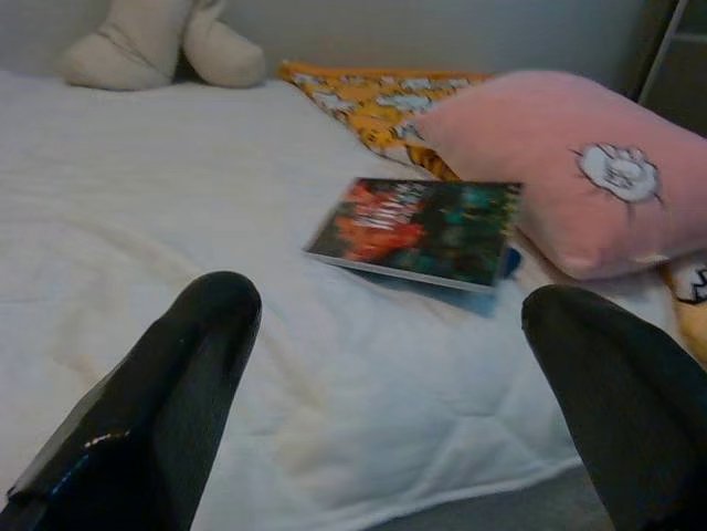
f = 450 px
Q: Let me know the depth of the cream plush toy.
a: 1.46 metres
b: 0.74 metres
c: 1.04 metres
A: c
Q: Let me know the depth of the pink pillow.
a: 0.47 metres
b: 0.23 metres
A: a
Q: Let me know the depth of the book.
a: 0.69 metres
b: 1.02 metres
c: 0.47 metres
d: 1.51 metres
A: c
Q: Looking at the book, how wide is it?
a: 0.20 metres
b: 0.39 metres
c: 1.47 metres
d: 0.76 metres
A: a
